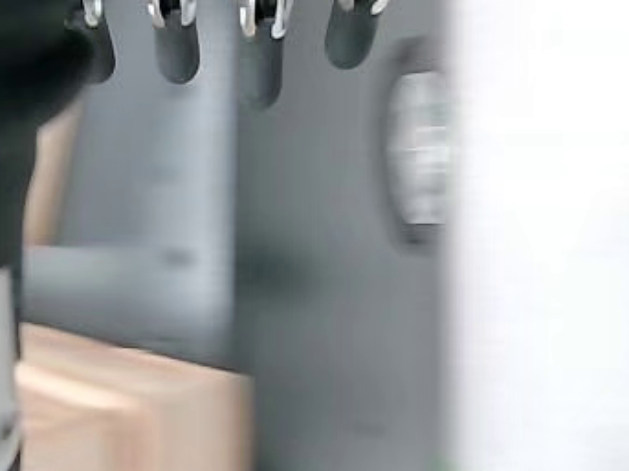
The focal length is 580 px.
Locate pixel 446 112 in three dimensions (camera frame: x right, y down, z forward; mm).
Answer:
(70, -68, 340)

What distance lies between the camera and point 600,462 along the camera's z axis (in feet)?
1.029

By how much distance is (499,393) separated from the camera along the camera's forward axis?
0.332 meters

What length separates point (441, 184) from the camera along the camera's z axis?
34.2 centimetres

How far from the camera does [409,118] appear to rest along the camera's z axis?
0.348 meters

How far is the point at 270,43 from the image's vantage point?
163 millimetres

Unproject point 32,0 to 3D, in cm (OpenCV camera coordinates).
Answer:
(-2.6, -2.2, 4.9)

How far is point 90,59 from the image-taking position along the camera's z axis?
0.063 m

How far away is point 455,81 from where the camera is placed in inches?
13.32

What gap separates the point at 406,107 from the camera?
348 millimetres

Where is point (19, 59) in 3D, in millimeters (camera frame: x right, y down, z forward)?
(-29, -17, 52)

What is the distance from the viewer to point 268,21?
15.6 cm
